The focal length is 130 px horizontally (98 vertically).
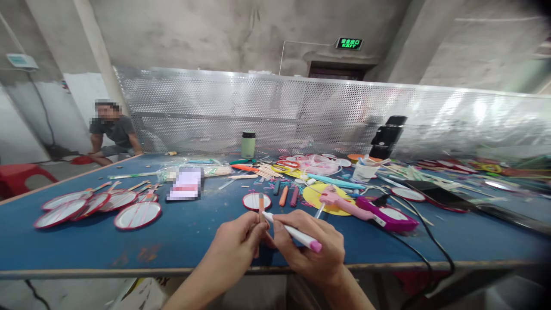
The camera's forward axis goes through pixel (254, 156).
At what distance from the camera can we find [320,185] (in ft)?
1.434

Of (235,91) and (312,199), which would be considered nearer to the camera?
(312,199)

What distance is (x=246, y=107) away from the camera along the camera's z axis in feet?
2.249

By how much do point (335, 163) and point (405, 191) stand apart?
22.2cm

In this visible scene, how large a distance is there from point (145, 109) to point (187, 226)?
68.9 centimetres

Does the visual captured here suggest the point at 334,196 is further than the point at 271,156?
No

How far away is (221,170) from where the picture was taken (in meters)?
0.503

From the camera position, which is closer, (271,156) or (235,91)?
(235,91)

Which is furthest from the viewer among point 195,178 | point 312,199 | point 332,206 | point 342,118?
point 342,118

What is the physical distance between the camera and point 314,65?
1.992 m

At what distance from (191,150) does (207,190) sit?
1.690 feet

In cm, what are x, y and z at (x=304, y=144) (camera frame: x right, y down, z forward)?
(34.7, -10.6, 93.0)

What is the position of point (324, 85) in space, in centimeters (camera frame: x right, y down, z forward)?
(33.1, -44.4, 63.5)

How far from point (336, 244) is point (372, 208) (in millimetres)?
246

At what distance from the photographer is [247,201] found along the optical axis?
13.41 inches

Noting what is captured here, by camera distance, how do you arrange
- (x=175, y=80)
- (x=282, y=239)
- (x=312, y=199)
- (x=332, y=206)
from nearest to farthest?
(x=282, y=239) → (x=332, y=206) → (x=312, y=199) → (x=175, y=80)

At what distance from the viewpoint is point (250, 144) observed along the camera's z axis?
67.9 centimetres

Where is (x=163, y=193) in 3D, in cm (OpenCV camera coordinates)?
(-24.9, 13.5, 36.6)

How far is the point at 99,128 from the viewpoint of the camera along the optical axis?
167.8 centimetres

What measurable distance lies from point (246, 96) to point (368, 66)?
2.478 metres

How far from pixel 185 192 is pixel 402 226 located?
19.66 inches

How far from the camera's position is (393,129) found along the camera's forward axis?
0.660m

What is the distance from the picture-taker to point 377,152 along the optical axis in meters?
0.723
